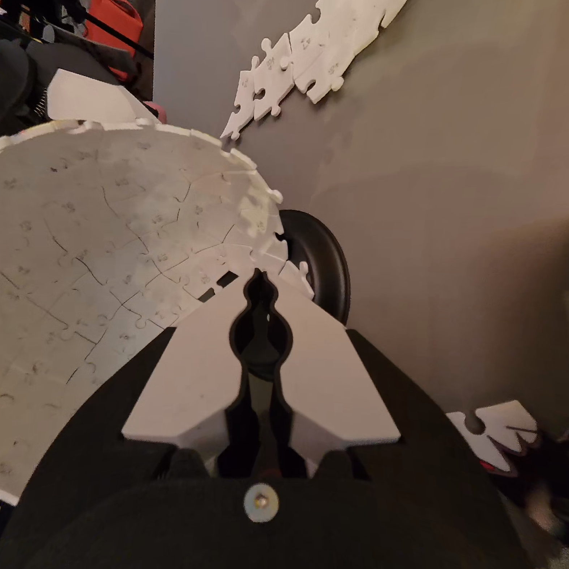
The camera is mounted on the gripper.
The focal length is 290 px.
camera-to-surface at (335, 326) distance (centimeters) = 10
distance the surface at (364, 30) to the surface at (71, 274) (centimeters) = 16
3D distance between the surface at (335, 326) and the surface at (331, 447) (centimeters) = 4
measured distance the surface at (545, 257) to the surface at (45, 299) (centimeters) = 17
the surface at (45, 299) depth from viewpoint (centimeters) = 11
